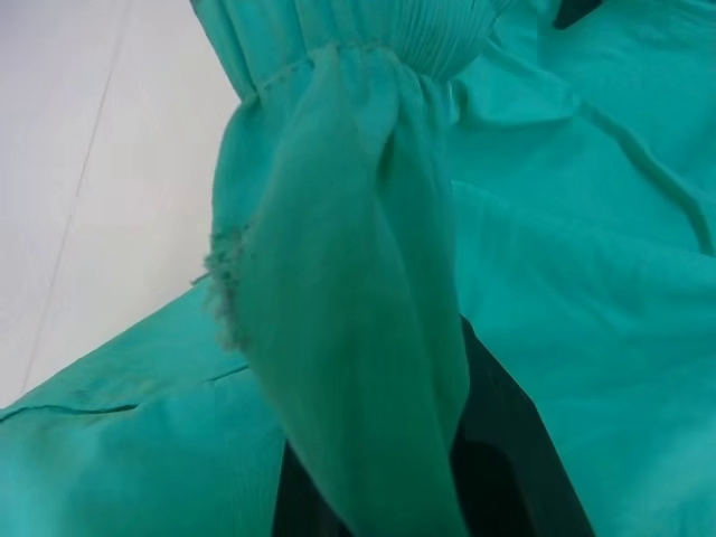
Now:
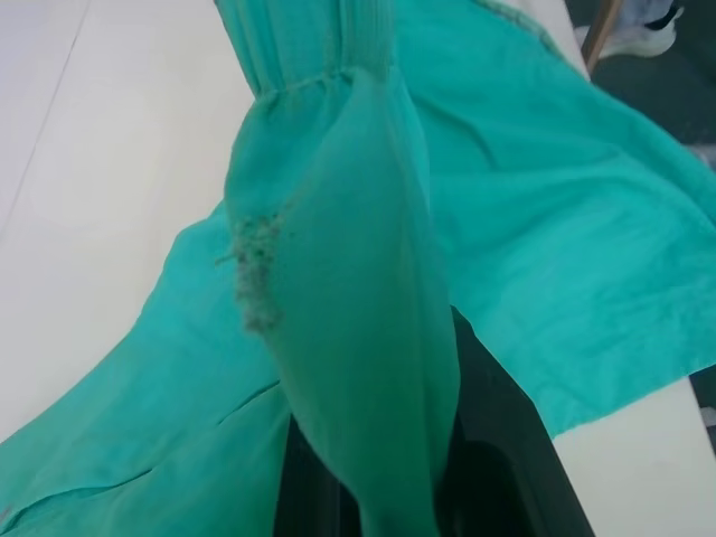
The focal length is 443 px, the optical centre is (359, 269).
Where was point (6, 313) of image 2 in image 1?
[65, 359]
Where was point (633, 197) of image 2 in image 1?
out of view
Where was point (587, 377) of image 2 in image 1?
out of view
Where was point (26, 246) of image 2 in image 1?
[81, 281]
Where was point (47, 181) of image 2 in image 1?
[98, 207]
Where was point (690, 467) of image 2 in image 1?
out of view
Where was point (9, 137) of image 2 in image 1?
[58, 161]
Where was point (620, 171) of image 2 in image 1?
out of view
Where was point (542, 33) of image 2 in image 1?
out of view
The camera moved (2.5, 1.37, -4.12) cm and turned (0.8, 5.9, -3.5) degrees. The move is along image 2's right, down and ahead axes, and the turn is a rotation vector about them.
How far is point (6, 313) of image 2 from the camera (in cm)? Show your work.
Match in image 1: (65, 359)
Lens distortion: too large to triangulate
Estimated depth ≈ 24.6 cm
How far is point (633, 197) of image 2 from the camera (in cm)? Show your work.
Match in image 1: out of view, so can't triangulate
Estimated depth ≈ 18.9 cm
